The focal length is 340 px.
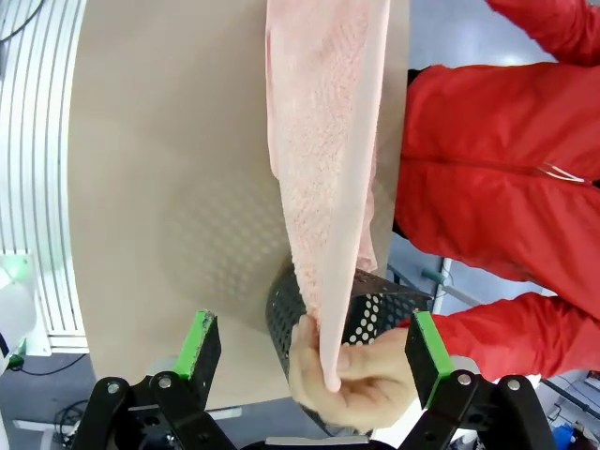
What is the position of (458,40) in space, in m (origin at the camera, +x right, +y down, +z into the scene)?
(0.970, -1.174, 1.694)

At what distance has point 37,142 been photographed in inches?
19.80

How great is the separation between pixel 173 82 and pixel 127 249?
0.27 meters

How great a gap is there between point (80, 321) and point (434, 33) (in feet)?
6.86

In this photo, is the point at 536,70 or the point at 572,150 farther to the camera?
the point at 536,70

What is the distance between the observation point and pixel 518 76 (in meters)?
0.44

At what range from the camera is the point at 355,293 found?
420 millimetres

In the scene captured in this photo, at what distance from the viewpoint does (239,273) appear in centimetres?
58.0

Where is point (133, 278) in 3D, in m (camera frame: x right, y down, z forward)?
(-0.276, 0.078, 0.510)

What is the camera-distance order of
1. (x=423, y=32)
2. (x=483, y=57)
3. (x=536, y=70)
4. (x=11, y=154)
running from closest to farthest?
1. (x=536, y=70)
2. (x=11, y=154)
3. (x=423, y=32)
4. (x=483, y=57)

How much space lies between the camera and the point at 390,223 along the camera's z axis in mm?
680

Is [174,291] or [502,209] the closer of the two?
[502,209]

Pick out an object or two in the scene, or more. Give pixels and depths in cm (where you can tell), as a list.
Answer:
- basket (375,309): 63.1 cm
- towel (322,149)

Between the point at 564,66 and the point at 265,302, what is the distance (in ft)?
2.15

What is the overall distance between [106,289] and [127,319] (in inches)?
2.61

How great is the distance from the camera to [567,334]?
367 mm

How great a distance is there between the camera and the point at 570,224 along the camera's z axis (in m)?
0.36

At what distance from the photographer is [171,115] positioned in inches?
18.67
